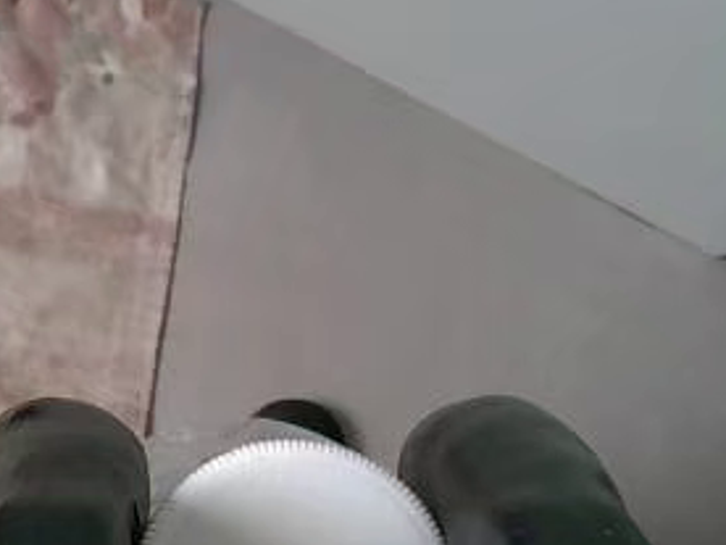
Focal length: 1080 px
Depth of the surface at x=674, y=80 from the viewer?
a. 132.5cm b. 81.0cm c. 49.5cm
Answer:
c
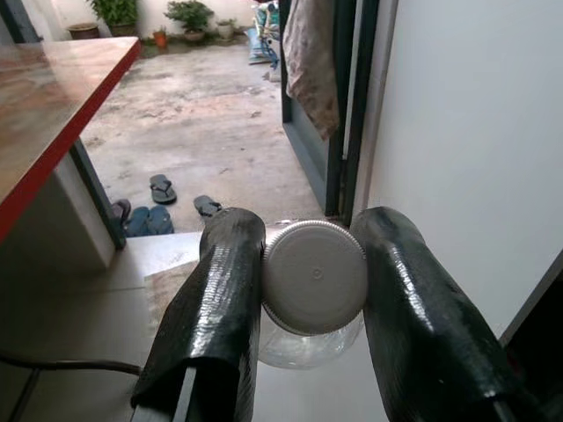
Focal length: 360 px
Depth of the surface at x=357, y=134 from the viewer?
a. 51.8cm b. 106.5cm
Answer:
b
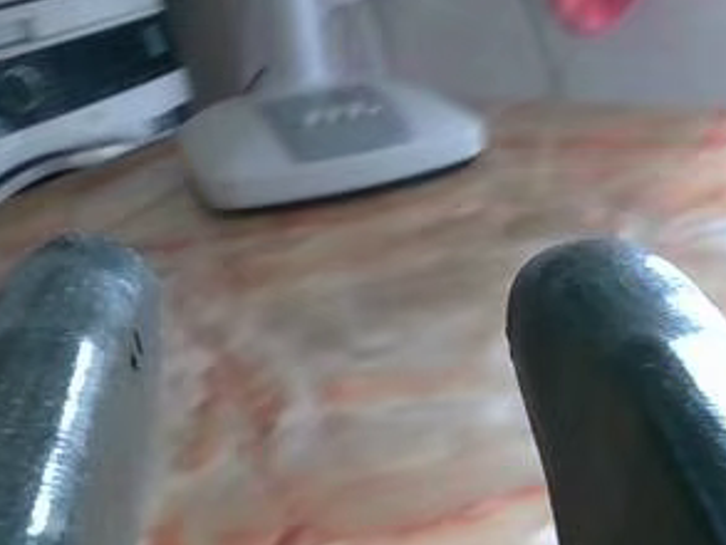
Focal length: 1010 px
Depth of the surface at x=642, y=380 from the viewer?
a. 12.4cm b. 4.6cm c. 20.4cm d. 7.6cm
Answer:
d
